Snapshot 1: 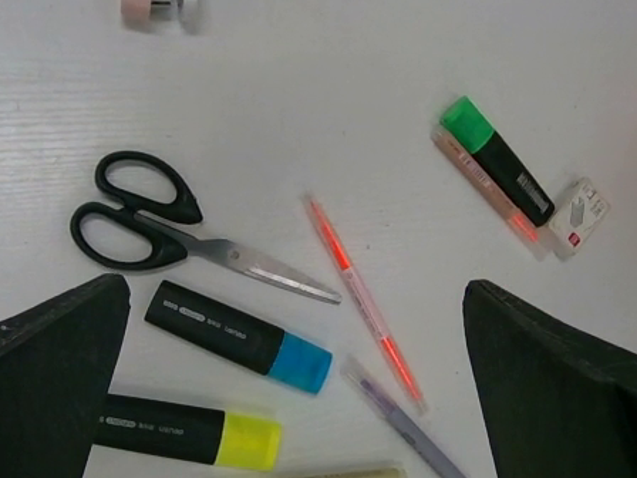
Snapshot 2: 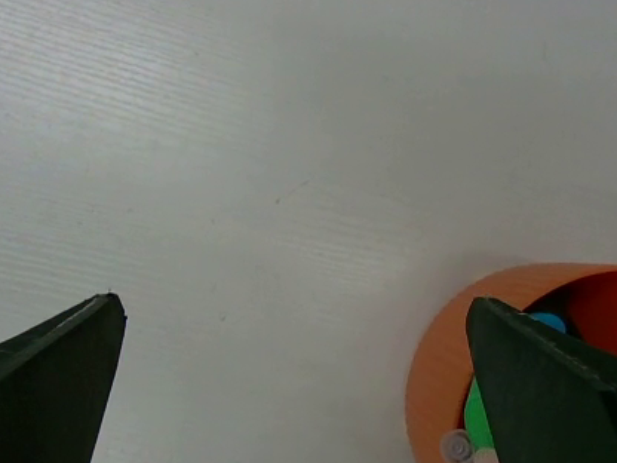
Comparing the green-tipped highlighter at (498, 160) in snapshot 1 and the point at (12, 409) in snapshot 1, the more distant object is the green-tipped highlighter at (498, 160) in snapshot 1.
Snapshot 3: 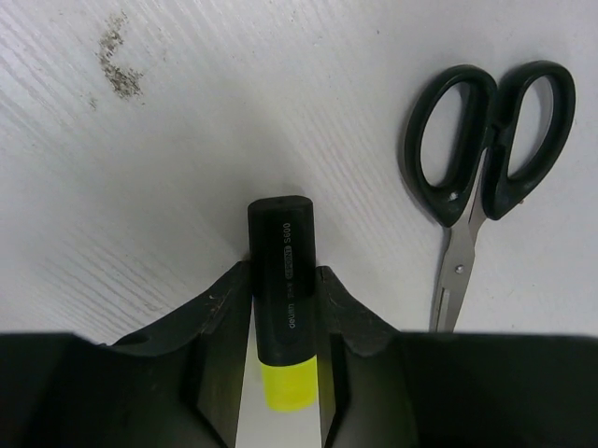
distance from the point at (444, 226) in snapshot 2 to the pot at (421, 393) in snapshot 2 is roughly ten centimetres
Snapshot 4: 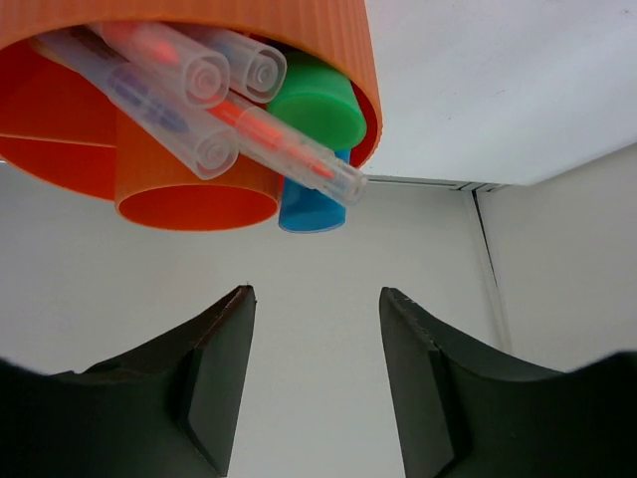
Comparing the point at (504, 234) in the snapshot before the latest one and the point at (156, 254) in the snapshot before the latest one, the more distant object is the point at (504, 234) in the snapshot before the latest one.
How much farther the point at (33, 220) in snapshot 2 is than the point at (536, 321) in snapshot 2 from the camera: eighteen centimetres.
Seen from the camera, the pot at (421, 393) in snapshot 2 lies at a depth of twenty-eight centimetres.
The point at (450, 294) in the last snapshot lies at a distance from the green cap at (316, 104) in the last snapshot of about fifty-six centimetres.
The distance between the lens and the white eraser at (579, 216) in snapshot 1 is thirty-nine centimetres.
